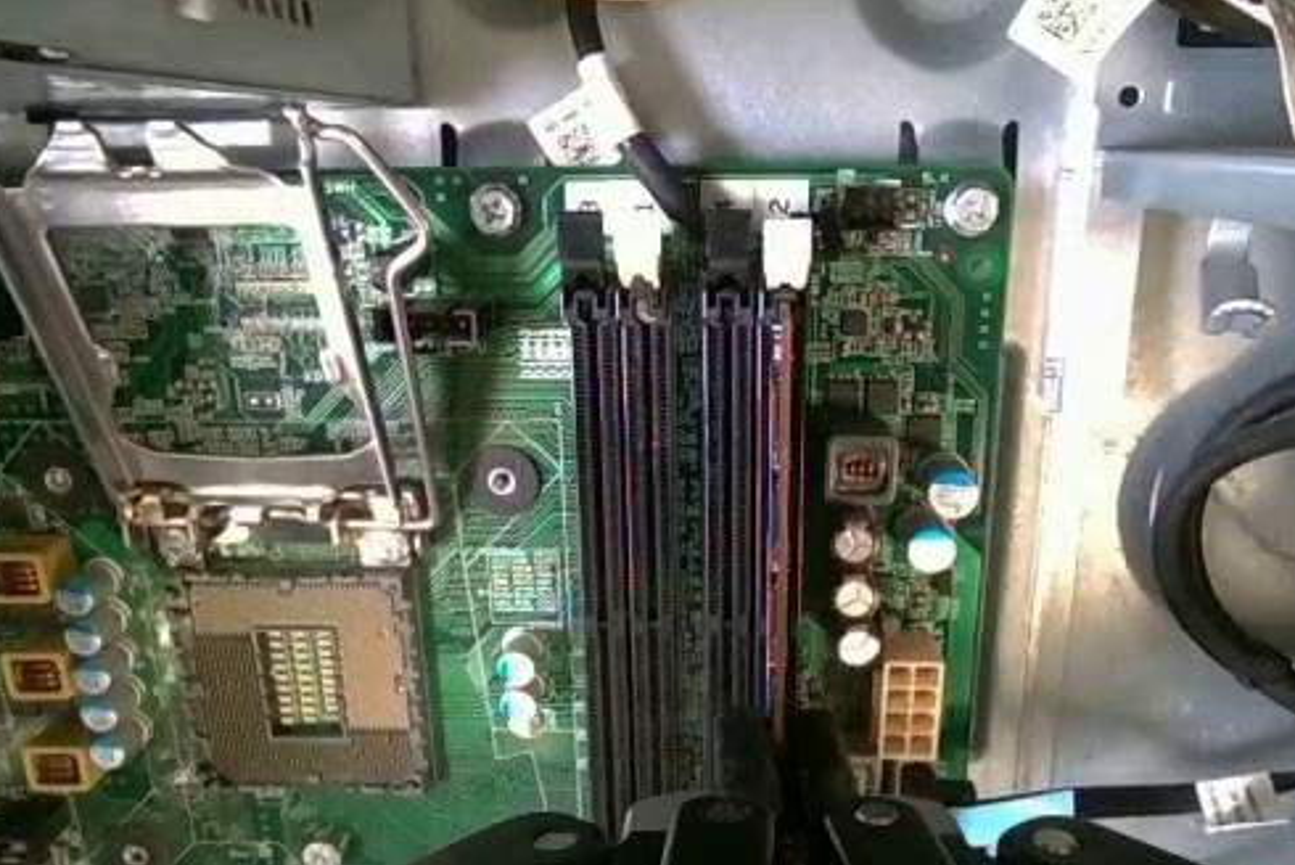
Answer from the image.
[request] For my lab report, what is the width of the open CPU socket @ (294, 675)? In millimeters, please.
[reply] Just about 39 mm.
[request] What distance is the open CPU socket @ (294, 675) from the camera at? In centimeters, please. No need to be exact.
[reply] 18 cm from the camera.
